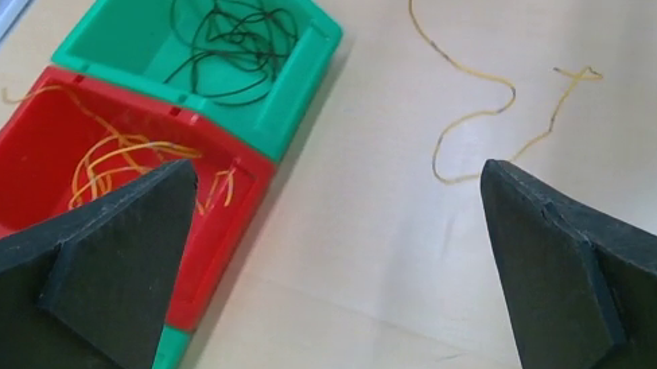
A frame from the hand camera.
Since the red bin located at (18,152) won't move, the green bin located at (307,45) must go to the left in the image to meet it.
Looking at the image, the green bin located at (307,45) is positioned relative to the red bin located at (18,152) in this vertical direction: up.
